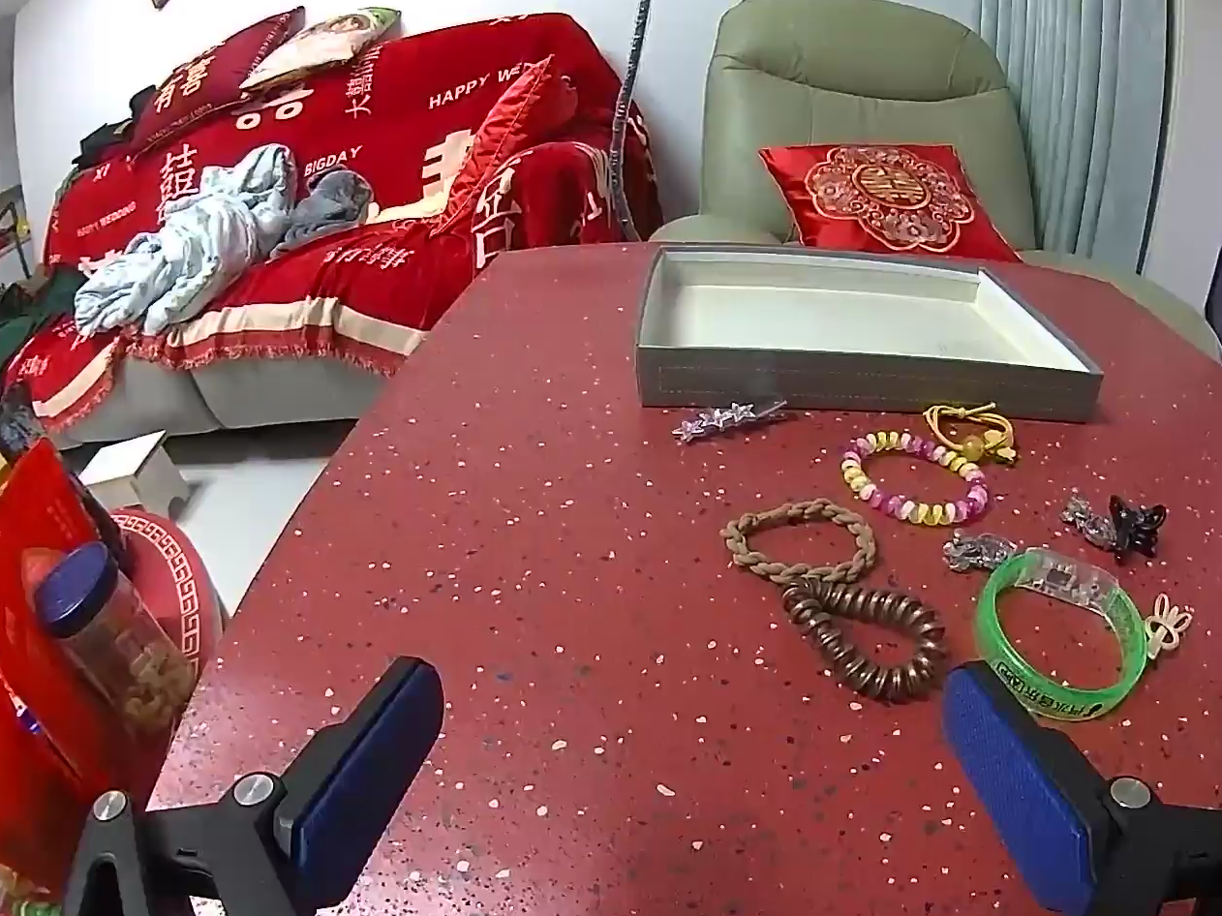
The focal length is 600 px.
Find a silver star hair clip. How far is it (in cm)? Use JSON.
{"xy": [739, 416], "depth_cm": 30.7}
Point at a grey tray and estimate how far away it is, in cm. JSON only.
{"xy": [819, 328], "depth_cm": 41.1}
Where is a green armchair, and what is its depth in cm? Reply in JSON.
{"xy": [804, 67], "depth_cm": 106.0}
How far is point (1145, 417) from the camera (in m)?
0.338
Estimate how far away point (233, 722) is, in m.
0.165
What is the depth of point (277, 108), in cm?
116.3
